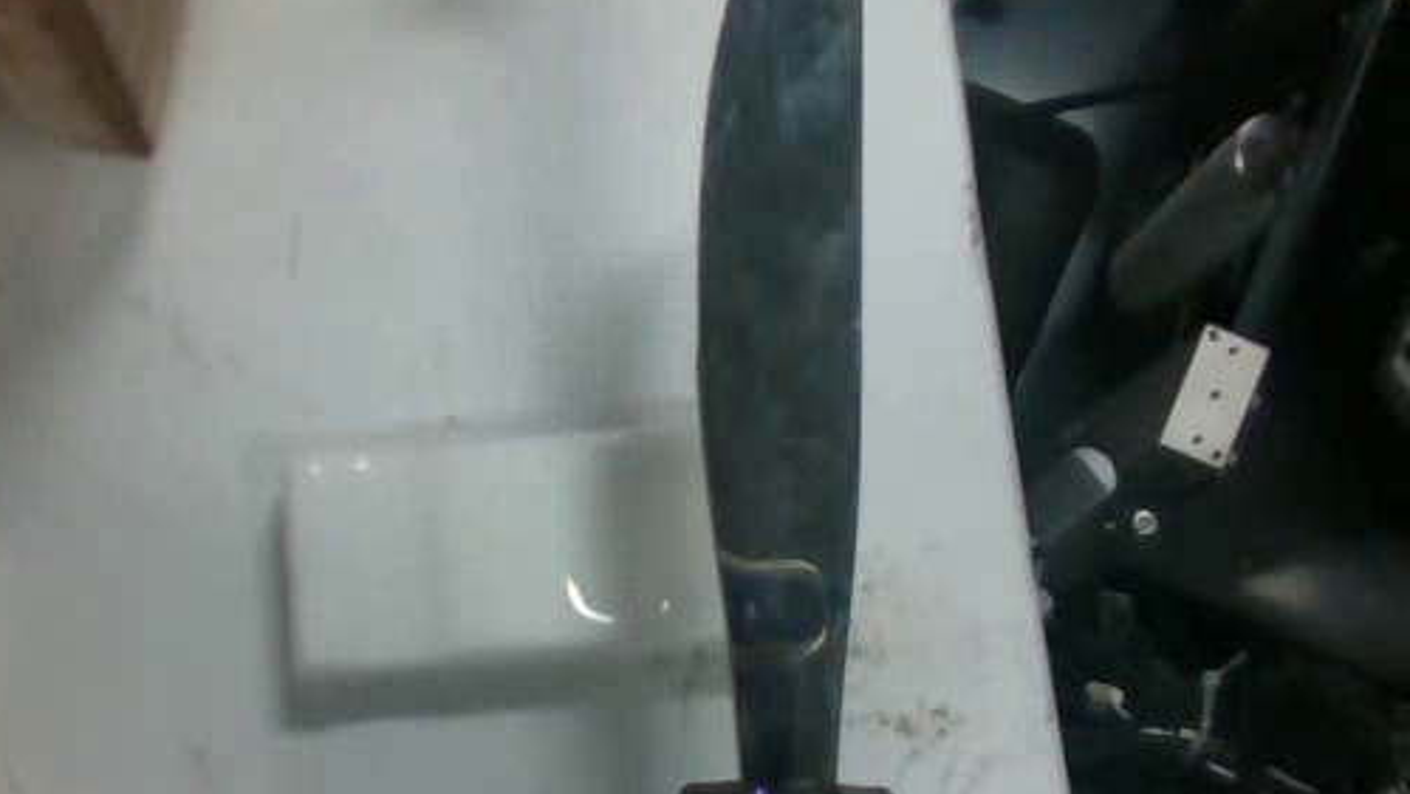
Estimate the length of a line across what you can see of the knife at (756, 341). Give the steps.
Real span ≈ 1.7 cm
Edges: (698, 341), (859, 342)
Span in pixels = sqrt((859 - 698)^2 + (342 - 341)^2) = 161 px
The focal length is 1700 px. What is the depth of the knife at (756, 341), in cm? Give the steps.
Distance = focal length * real span / span in pixels = 1700 * 1.7 / 161 = 18.0 cm
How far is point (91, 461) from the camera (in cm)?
24.7
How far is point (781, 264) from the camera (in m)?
0.18
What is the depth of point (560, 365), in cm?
25.1
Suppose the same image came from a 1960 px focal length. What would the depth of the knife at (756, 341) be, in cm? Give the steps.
Distance = focal length * real span / span in pixels = 1960 * 1.7 / 161 = 20.7 cm
